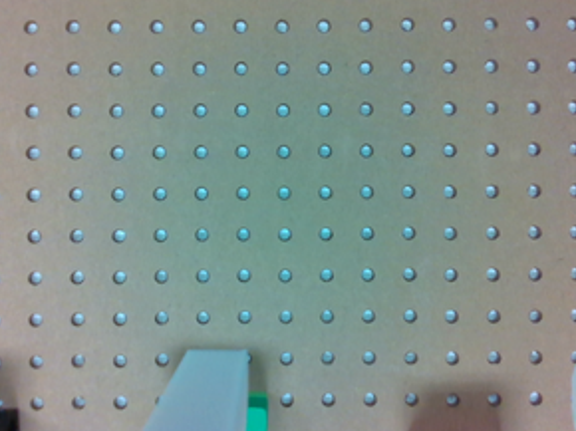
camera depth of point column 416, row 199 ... 37 cm.
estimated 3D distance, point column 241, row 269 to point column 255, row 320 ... 3 cm.
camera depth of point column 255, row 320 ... 37 cm.
